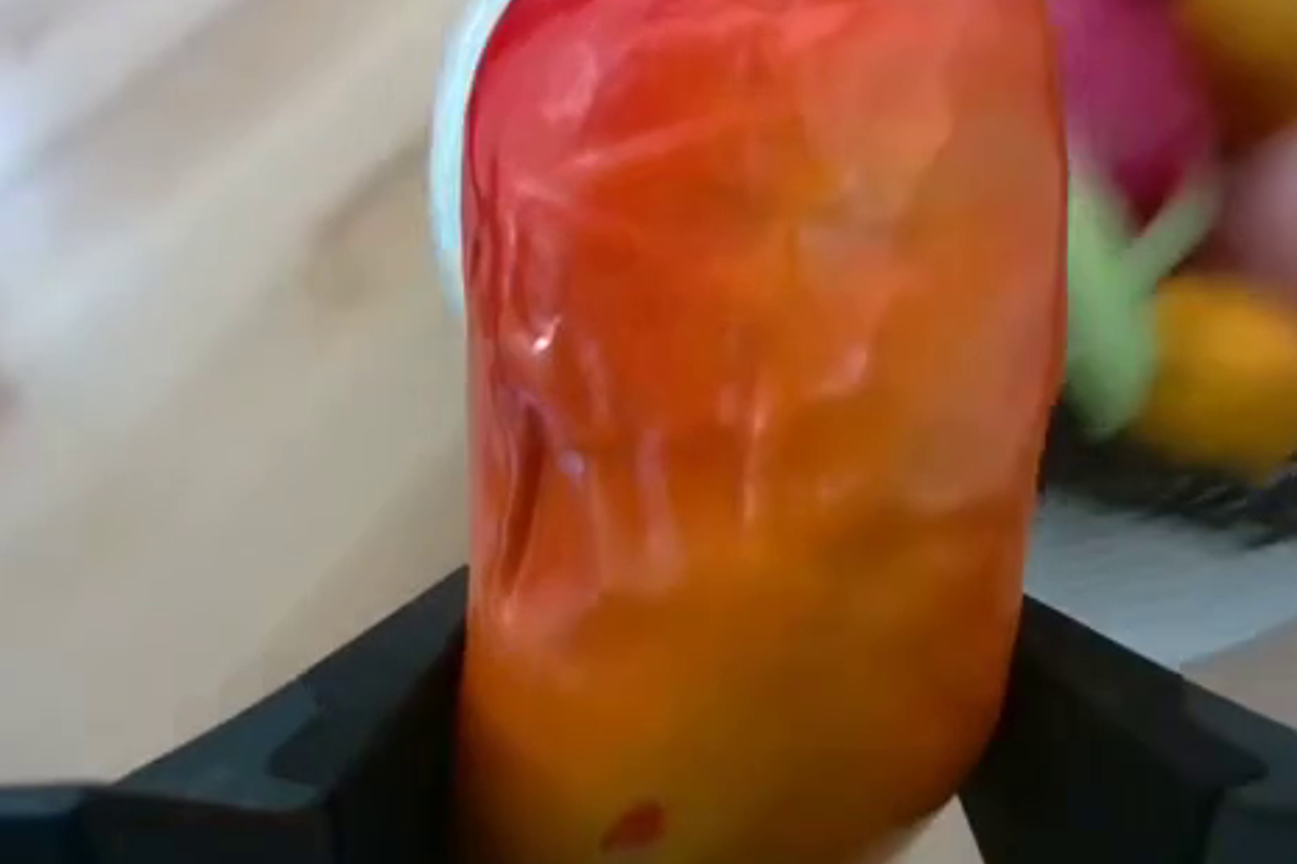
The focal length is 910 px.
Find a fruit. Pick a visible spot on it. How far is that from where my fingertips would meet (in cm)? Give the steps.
Where the fingertips would meet: pixel (712, 609), depth: about 11.0 cm
Fruit: pixel (747, 415), depth: about 6.5 cm
Forward = object depth - fingertip depth = 6.5 - 11.0 = -4.5 cm
Right of the fingertips: about -0.2 cm
Down from the fingertips: about -2.2 cm
Straight-line distance = sqrt(forward^2 + right^2 + down^2) = sqrt((-4.5)^2 + (-0.2)^2 + (-2.2)^2) = 5.0 cm
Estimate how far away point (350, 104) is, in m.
0.358
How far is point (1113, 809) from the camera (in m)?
0.068
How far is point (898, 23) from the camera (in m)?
0.067
